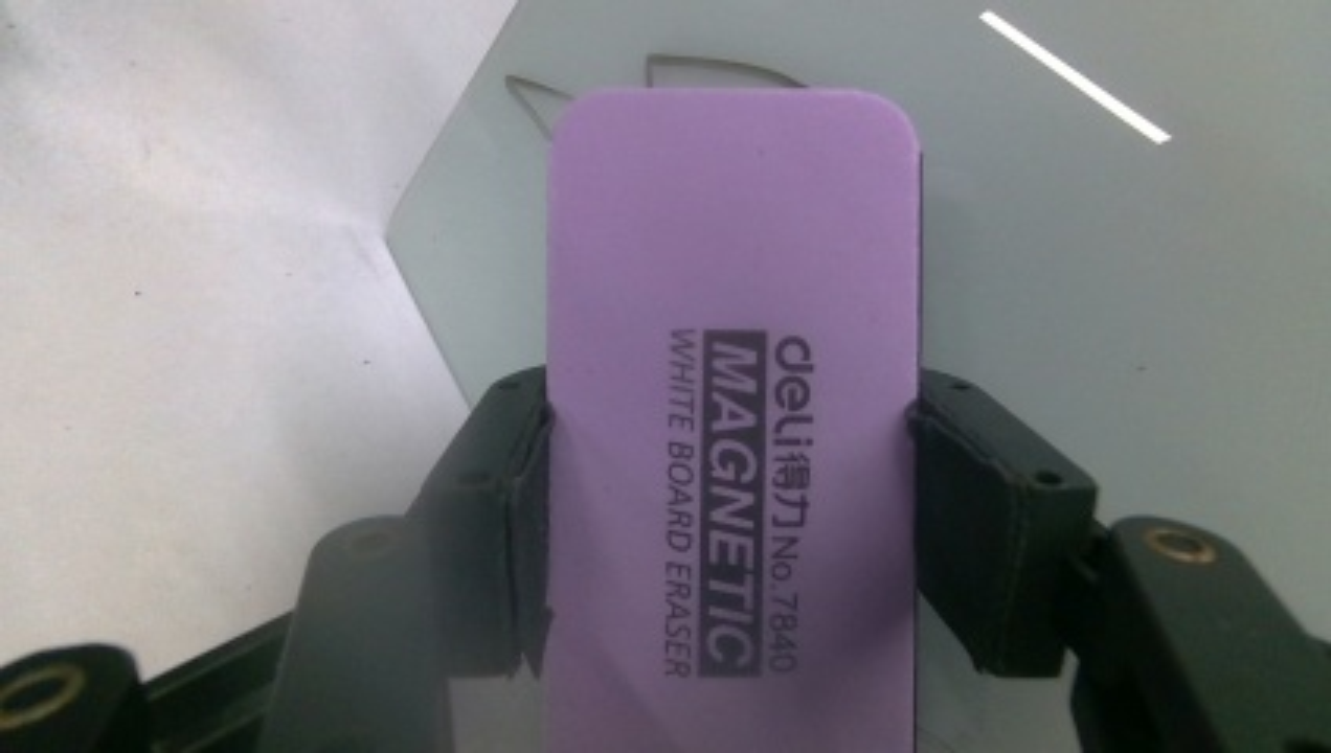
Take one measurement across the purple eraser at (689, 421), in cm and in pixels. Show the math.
Real size ≈ 4.0 cm
Edge pixels: (558, 421), (907, 423)
Size in pixels = √((907 - 558)² + (423 - 421)²) = 349 px
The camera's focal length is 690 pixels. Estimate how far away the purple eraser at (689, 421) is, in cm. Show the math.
Depth = focal length × real size / size in pixels = 690 × 4.0 / 349 = 7.9 cm
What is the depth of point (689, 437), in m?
0.078
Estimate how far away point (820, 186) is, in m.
0.078
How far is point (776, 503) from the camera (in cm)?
7.7
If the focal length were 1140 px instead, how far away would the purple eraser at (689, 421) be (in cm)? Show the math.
Depth = focal length × real size / size in pixels = 1140 × 4.0 / 349 = 13.1 cm
